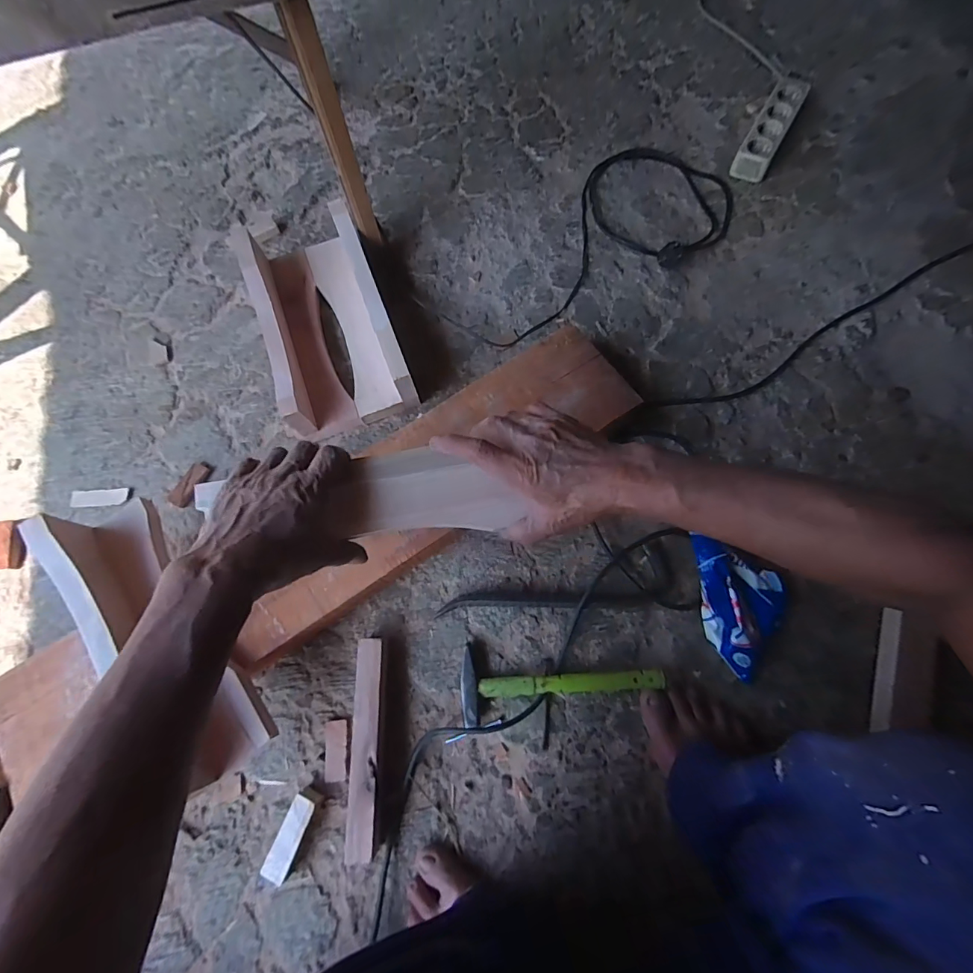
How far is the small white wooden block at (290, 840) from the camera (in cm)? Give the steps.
Edges: (307, 796), (268, 882)
True size parallel to the image plane ≈ 10.4 cm
Size in pixels = √((307 - 268)² + (882 - 796)²) = 94 px
Focal length ≈ 440 px
Depth = focal length × true size / size in pixels = 440 × 10.4 / 94 = 48.7 cm
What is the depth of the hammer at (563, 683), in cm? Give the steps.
Edges: (463, 658), (664, 686)
True size parallel to the image plane ≈ 23.8 cm
Size in pixels = √((664 - 463)² + (686 - 658)²) = 203 px
Depth = focal length × true size / size in pixels = 440 × 23.8 / 203 = 51.6 cm
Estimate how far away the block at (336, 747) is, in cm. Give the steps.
Edges: (336, 719), (336, 784)
True size parallel to the image plane ≈ 7.6 cm
Size in pixels = 784 - 719 = 65 px
Depth = focal length × true size / size in pixels = 440 × 7.6 / 65 = 51.4 cm
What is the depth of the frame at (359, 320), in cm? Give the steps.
Edges: (242, 226), (319, 440)
True size parallel to the image plane ≈ 33.4 cm
Size in pixels = √((319 - 242)² + (440 - 226)²) = 227 px
Depth = focal length × true size / size in pixels = 440 × 33.4 / 227 = 64.7 cm
